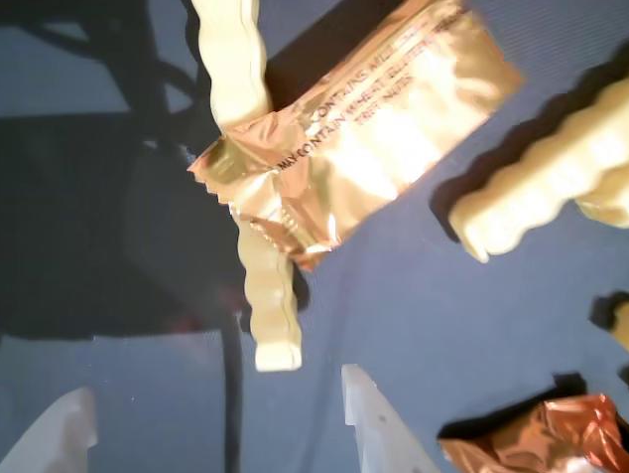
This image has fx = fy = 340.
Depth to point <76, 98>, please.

About 10.5 cm

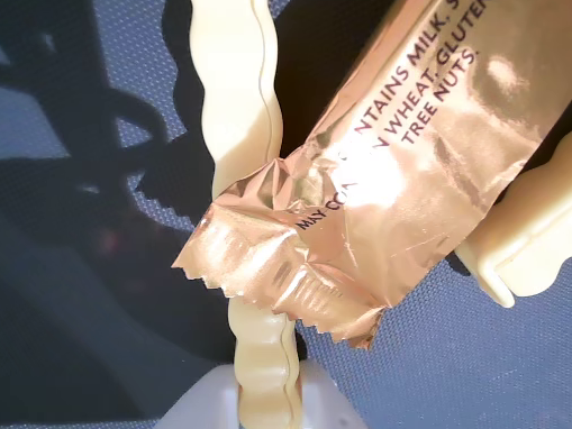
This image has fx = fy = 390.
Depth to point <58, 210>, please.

About 9.6 cm

